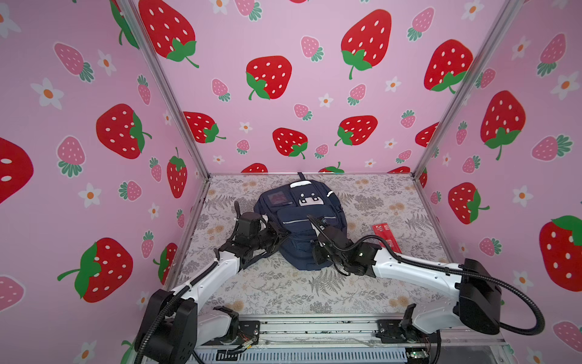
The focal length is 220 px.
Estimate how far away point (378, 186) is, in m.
1.197
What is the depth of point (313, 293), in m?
0.843
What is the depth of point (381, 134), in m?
1.097
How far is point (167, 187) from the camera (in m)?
0.935
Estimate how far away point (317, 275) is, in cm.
88.8
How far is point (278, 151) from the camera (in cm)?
117.3
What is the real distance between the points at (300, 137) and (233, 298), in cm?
77.4
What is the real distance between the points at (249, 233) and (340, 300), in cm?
44.2
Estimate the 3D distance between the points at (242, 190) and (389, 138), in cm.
80.5
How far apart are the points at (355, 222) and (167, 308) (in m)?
0.818
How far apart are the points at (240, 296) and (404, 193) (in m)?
0.925
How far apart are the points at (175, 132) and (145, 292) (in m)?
0.671
